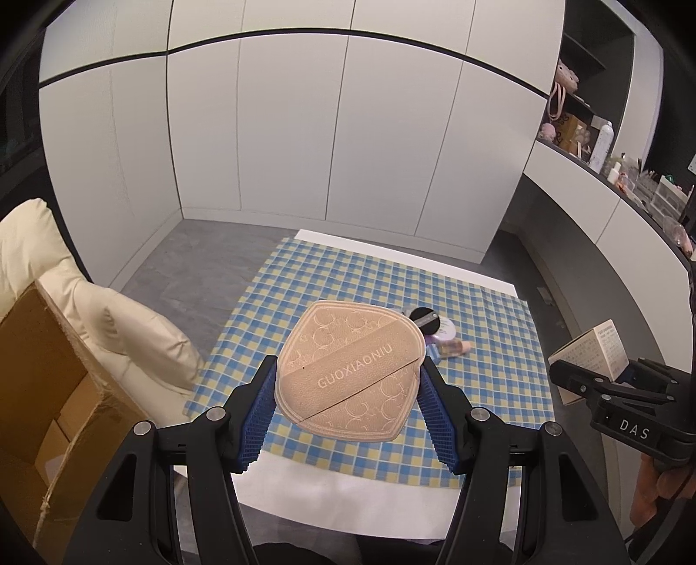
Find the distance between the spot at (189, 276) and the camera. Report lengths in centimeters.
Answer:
106.1 cm
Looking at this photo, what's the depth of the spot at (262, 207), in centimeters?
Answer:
130.9 cm
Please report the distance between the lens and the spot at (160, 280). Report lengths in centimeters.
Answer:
102.0 cm
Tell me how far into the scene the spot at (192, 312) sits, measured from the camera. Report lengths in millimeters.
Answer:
939 mm
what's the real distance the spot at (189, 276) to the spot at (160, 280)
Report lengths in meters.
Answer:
0.157 m
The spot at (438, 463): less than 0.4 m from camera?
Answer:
yes
